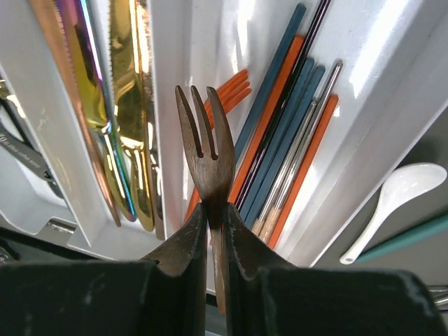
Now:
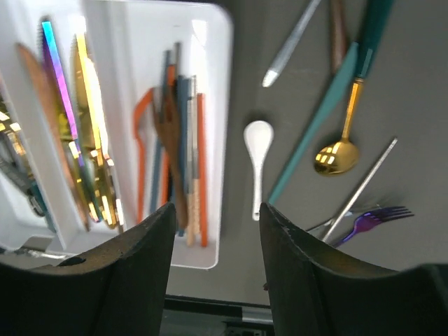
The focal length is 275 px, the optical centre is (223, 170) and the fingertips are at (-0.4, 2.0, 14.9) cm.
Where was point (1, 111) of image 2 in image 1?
out of view
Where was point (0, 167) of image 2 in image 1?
[4, 145]
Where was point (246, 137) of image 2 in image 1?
[387, 178]
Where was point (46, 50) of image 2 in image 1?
out of view
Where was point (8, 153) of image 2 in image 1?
[17, 129]
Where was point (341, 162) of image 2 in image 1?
out of view
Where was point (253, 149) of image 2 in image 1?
[387, 194]
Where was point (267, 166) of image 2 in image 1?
[393, 217]
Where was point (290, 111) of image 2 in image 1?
out of view
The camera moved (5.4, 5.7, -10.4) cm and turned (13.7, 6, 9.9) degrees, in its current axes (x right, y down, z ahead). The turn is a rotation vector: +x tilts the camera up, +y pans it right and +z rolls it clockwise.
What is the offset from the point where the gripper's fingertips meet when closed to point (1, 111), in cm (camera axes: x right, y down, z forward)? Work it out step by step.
In image 1: out of view, so can't triangulate
Depth by eye: about 24.2 cm
Right of the camera: about -19.8 cm
Down from the camera: about -5.2 cm
From the fingertips = (right, down, depth) - fingertips = (-19.8, -5.2, 24.2) - (-0.4, 2.0, 14.9) = (-19.4, -7.2, 9.3) cm
Between the fingers? no
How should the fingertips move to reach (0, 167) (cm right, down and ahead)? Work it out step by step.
In image 1: (4, 145)
Lens distortion: small
Without the rotation = (4, 145) rotated by (-13.7, -6, -9.9) degrees = (-49, 258)
Shift in y = 258 - 167 = 91 px
Pixels from centre = 258 - 170 = 88 px
Depth = (focal length * move down - pixels from centre * move ahead) / shift = (275 * 5.7 - 88 * (-10.4)) / 91 = (1567.5 - (-915.2)) / 91 = 2482.7 / 91 = 27.3 cm
Right of the camera: about -22.5 cm
Down from the camera: about -0.3 cm
From the fingertips = (right, down, depth) - fingertips = (-22.5, -0.3, 27.3) - (-0.4, 2.0, 14.9) = (-22.1, -2.3, 12.4) cm
Between the fingers? no
